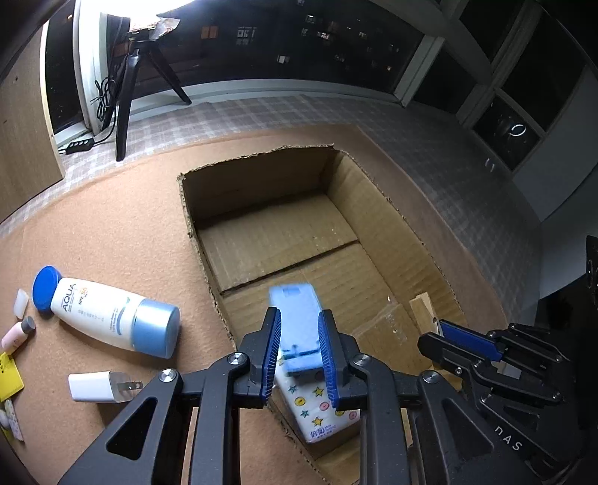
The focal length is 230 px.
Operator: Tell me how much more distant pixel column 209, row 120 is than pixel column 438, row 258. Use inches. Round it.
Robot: Estimated 2 in.
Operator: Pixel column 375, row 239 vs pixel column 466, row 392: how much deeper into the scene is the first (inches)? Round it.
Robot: It's 5 in farther away.
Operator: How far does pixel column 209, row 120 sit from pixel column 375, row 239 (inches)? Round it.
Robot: I'd say 13 in.
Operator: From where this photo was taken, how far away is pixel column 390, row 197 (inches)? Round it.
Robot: Roughly 12 in.
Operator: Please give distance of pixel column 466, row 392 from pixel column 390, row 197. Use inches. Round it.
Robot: Approximately 11 in.
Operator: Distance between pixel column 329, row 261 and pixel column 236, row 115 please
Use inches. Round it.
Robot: It comes to 13 in.
